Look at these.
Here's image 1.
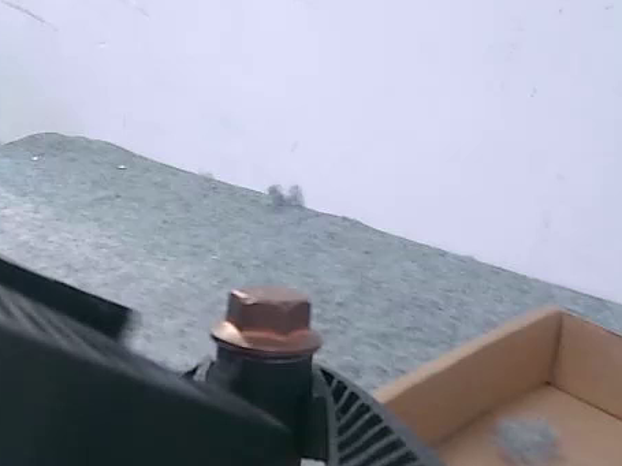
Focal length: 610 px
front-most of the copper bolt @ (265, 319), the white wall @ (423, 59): The copper bolt.
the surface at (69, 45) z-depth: 69 centimeters.
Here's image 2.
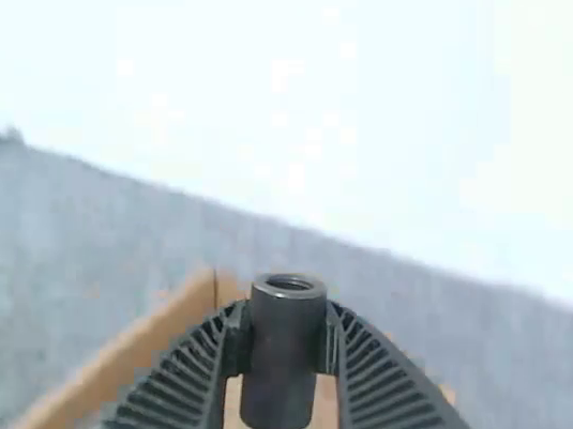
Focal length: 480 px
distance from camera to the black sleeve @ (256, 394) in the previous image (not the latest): 11 centimeters.
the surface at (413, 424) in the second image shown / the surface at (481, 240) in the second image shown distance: 33 centimeters.
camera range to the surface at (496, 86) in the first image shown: 43 centimeters.
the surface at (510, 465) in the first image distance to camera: 25 centimeters.
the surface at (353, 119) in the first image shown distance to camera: 50 centimeters.
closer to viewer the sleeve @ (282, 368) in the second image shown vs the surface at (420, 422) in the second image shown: The surface at (420, 422) in the second image shown.
